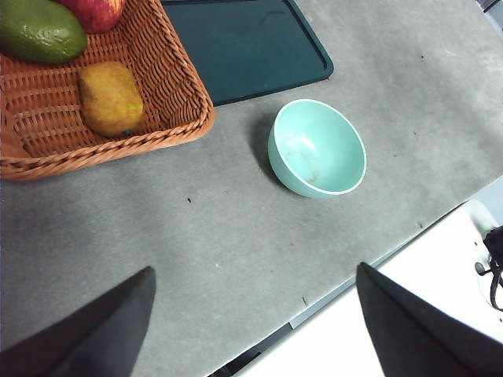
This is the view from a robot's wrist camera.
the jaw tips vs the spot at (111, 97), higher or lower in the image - lower
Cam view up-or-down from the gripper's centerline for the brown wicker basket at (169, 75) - up
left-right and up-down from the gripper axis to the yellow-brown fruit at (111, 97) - 13.3 centimetres to the left and 3.5 centimetres up
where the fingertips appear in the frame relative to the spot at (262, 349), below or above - above
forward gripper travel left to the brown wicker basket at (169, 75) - 27.7 centimetres
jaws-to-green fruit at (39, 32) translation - 19.1 centimetres to the left, 9.0 centimetres up and 23.4 centimetres forward
